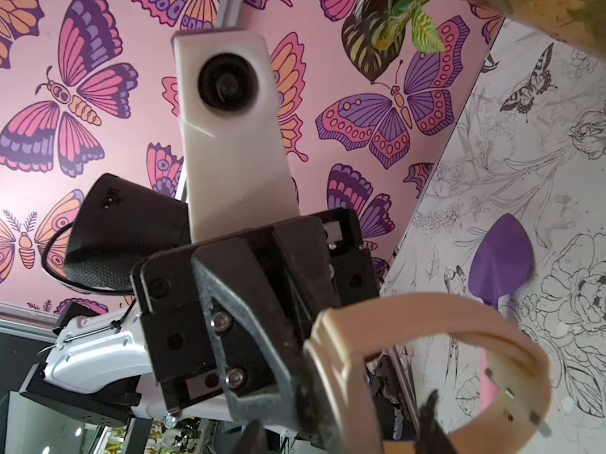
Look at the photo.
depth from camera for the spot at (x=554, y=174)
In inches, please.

14.6 in

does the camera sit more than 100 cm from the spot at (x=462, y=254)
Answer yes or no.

no

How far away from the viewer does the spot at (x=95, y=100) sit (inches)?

25.9 in

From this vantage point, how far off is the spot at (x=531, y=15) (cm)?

29.6 cm

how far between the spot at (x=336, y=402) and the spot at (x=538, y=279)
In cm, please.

36.2 cm

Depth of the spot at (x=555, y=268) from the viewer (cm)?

34.0 cm

